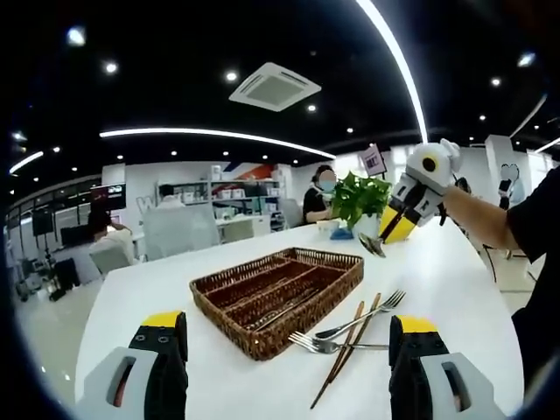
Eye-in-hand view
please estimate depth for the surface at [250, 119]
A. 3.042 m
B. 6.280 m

A

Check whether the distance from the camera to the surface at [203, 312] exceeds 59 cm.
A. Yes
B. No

B

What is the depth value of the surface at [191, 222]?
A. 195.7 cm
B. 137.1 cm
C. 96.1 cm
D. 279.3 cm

C

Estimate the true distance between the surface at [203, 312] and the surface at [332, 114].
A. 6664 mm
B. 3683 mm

B

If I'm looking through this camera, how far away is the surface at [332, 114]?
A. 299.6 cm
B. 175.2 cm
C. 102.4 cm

A

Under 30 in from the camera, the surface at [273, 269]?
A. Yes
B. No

A

